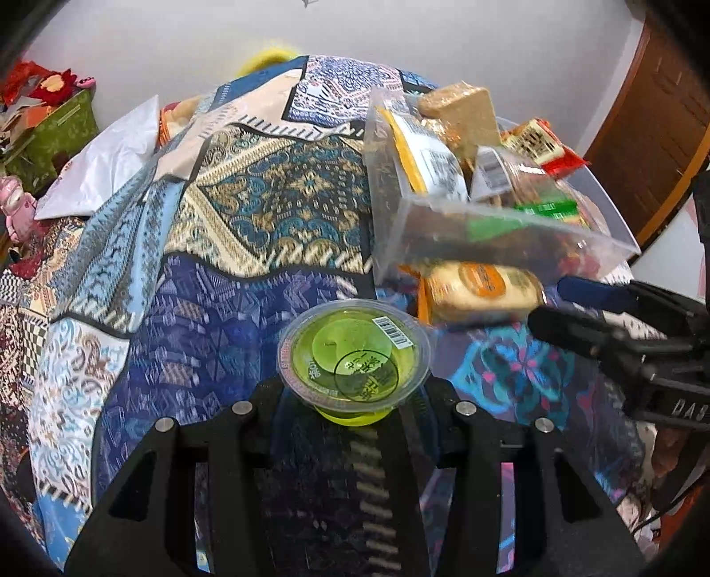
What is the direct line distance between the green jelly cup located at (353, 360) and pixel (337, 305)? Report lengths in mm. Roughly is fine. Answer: Roughly 29 millimetres.
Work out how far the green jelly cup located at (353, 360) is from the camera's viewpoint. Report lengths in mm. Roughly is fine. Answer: Roughly 95 millimetres.
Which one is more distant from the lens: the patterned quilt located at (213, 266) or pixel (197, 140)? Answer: Pixel (197, 140).
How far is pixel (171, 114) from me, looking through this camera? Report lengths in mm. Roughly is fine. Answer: Roughly 416 millimetres.
